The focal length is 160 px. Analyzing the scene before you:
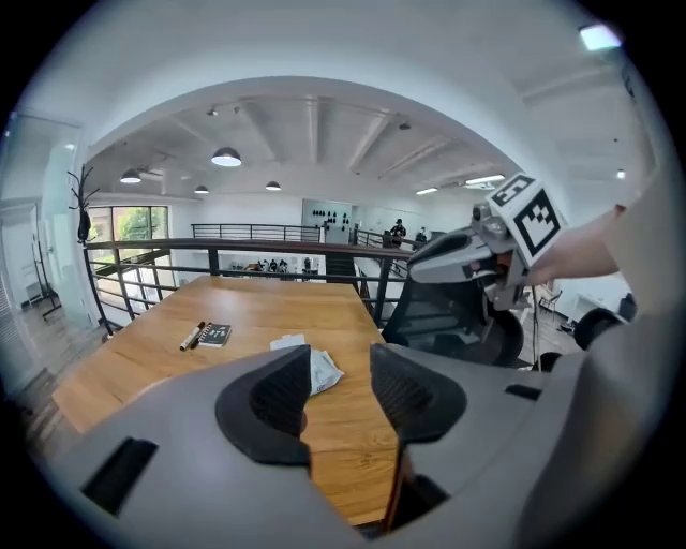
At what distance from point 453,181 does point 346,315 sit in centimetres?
612.8

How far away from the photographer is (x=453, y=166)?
389.4cm

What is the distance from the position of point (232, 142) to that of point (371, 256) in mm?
5320

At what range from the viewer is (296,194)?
574.2 cm

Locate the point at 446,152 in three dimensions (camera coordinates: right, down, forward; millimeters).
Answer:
(2885, -3161, 3367)

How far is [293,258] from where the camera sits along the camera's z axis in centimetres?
624.7

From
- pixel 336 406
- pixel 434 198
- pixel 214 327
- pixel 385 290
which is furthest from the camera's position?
pixel 434 198

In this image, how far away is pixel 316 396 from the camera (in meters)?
0.325

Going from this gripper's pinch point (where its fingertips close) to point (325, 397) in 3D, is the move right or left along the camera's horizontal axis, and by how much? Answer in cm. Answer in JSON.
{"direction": "left", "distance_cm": 4.5}

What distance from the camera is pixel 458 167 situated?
12.675 feet

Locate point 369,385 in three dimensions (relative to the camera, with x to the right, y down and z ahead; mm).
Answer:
(75, 310, 367)

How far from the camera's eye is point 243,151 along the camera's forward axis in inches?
157.87

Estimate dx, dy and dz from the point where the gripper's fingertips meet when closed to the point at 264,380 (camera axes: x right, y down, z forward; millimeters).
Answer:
(-38, -10, -58)

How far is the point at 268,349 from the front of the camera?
1.463ft

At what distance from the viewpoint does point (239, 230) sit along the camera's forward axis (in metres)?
5.837

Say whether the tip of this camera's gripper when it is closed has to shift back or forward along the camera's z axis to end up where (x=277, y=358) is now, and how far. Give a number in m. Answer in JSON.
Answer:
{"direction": "back", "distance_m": 0.041}

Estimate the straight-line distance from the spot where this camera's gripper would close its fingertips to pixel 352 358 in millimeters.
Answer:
416

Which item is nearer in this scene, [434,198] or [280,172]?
[280,172]

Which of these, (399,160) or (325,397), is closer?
(325,397)

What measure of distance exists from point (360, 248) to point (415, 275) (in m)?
0.945

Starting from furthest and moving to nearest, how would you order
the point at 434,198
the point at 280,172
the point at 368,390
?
the point at 434,198, the point at 280,172, the point at 368,390

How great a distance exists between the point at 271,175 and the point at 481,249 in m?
6.780

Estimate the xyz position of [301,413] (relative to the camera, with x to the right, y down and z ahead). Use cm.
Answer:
(-2.2, 8.4, 7.3)

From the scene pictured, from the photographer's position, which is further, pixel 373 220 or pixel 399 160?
pixel 373 220

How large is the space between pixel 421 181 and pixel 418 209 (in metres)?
1.363

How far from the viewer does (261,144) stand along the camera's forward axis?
12.398ft

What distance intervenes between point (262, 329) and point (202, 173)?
720.9 centimetres
